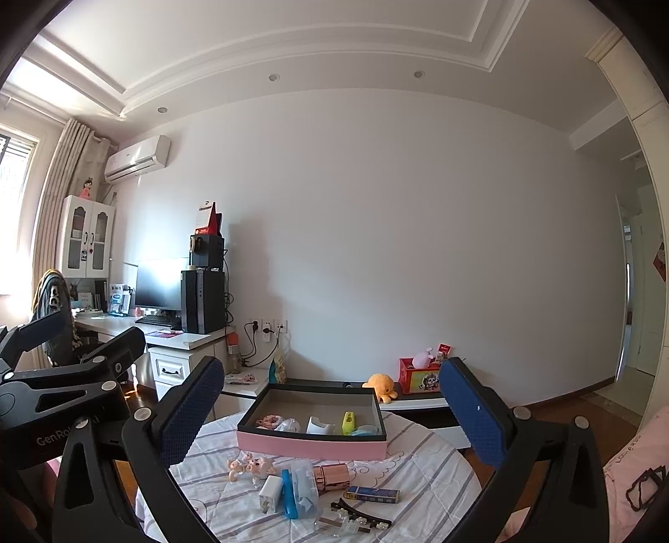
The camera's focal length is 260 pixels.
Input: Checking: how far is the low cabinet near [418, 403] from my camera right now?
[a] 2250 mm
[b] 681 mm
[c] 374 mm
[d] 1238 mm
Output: d
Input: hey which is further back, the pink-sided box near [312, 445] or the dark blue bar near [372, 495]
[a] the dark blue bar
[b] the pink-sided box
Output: b
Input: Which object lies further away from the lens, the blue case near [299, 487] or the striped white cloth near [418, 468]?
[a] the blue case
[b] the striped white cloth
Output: b
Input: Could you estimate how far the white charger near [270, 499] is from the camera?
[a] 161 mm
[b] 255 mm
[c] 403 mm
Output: b
